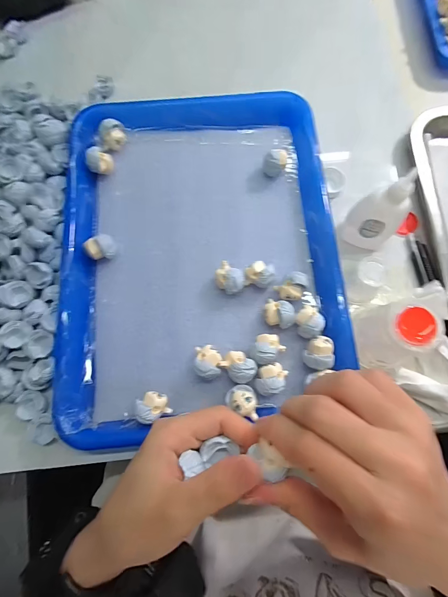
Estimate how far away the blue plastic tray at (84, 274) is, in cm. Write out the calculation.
Edges: (138, 100), (138, 446)
Physical span ≈ 32.7 cm
Span in pixels = 446 - 100 = 346 px
Focal length ≈ 310 px
Depth = focal length × physical span / span in pixels = 310 × 32.7 / 346 = 29.3 cm
